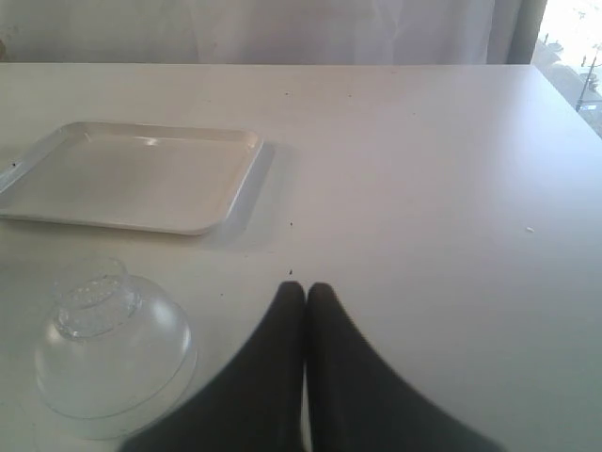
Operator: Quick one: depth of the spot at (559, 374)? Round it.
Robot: About 27 centimetres
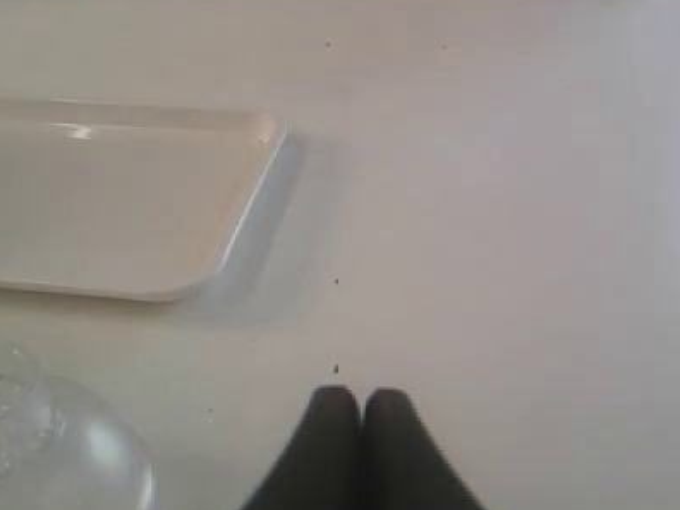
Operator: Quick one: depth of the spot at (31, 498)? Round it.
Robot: About 25 centimetres
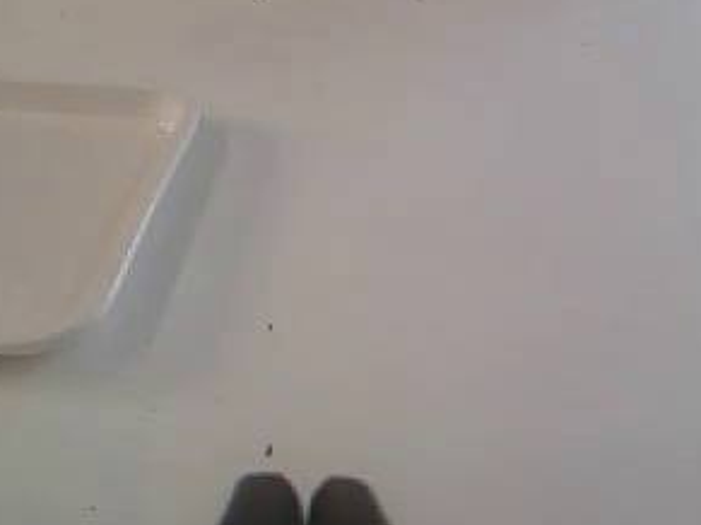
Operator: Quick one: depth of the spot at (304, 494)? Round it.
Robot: About 11 centimetres
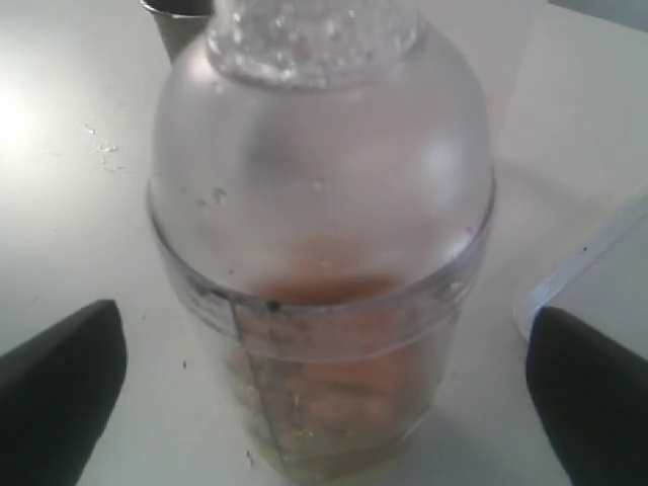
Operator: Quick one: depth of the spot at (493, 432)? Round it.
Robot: About 22 centimetres
